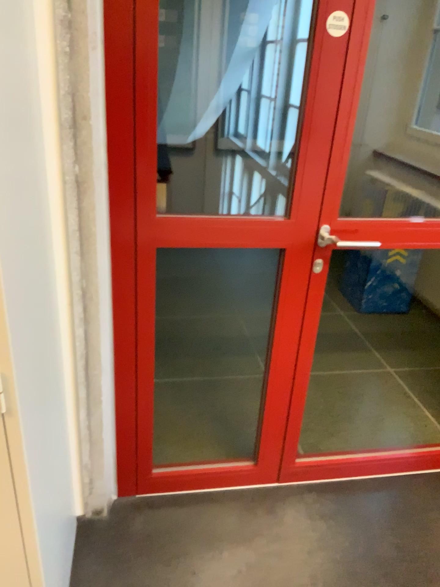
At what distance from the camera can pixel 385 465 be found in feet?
6.67

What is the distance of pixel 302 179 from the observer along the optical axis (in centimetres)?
143

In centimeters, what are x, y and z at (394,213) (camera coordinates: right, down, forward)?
(111, -47, 310)

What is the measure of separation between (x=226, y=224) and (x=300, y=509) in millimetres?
1126

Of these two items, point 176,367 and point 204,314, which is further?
point 204,314

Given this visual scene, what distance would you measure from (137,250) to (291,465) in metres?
1.08

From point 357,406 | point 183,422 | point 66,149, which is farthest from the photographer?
point 357,406

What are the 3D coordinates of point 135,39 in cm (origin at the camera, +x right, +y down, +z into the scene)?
(-21, -61, 122)

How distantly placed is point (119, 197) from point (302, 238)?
56cm

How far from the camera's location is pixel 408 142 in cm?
363

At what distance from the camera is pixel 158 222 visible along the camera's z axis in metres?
1.44

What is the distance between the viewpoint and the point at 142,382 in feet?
5.59

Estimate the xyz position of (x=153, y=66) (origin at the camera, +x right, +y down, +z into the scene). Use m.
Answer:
(-0.17, -0.56, 1.25)

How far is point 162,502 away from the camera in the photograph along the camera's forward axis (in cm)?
183

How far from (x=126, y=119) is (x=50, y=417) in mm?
779

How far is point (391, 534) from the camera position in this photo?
1.77 metres

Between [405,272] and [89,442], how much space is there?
8.27 feet

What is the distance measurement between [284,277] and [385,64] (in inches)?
131

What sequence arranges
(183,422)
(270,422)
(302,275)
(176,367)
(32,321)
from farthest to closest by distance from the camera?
1. (176,367)
2. (183,422)
3. (270,422)
4. (302,275)
5. (32,321)

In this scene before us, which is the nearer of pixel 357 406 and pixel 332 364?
pixel 357 406

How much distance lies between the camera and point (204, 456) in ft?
6.81

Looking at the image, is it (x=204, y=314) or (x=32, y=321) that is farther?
(x=204, y=314)

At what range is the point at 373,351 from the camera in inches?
116
